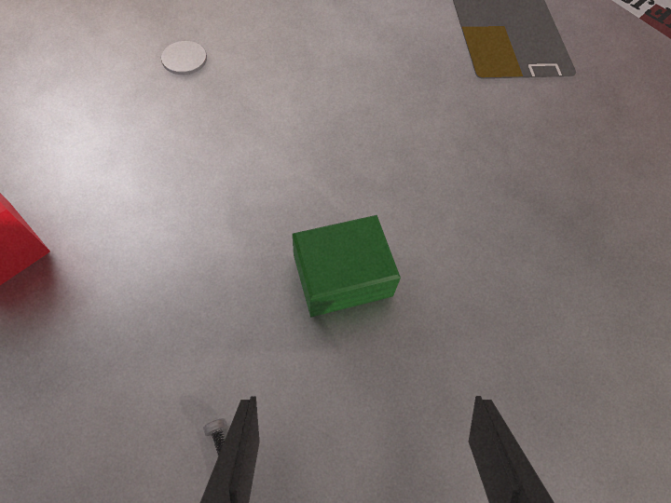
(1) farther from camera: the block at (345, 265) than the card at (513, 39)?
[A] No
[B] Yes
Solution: A
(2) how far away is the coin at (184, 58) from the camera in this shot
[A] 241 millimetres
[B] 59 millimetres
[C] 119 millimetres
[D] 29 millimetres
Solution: A
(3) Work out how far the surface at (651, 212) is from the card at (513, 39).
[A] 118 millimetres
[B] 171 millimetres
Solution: A
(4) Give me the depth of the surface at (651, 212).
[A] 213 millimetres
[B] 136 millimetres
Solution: A
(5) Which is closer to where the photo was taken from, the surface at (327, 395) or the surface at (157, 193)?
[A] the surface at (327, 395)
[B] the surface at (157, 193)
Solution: A
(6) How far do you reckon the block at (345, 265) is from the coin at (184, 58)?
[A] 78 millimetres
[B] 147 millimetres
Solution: B
